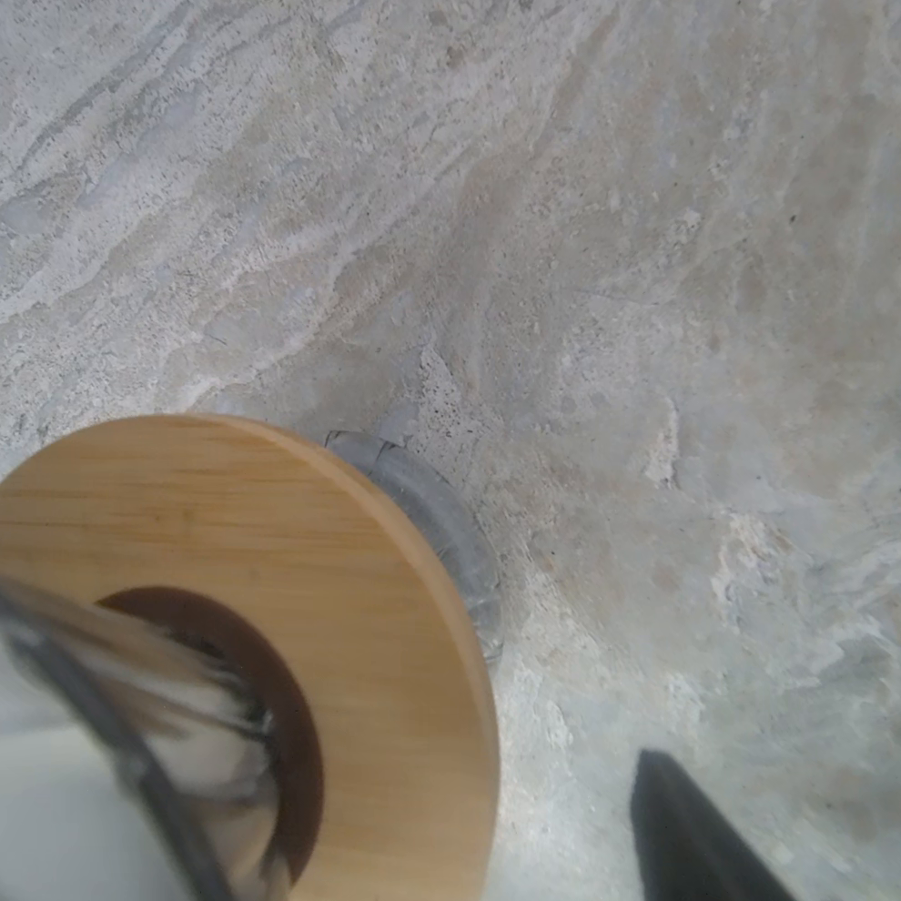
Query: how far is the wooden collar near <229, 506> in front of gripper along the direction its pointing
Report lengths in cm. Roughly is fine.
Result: 3 cm.
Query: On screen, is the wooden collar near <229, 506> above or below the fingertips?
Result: Above.
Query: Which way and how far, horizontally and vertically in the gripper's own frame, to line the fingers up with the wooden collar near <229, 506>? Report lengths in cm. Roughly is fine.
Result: 4 cm left, 3 cm up.
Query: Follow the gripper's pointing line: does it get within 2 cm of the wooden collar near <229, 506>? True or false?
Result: False.
